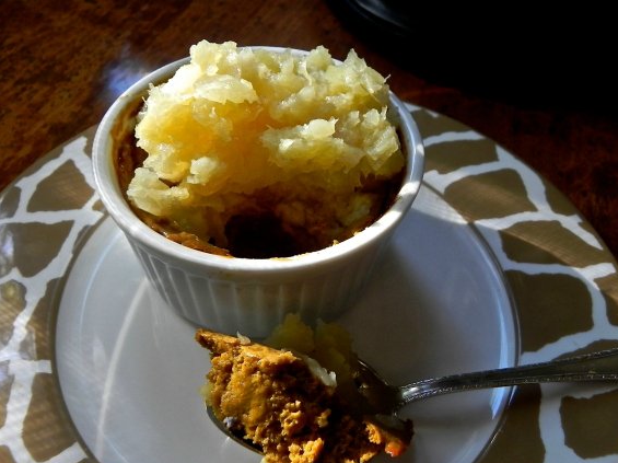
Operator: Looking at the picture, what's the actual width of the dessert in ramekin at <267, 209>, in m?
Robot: 0.09 metres
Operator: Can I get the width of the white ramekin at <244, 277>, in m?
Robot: 0.08 metres
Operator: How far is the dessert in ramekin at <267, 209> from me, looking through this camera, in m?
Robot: 0.27 metres
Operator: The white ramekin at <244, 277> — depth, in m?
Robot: 0.25 metres
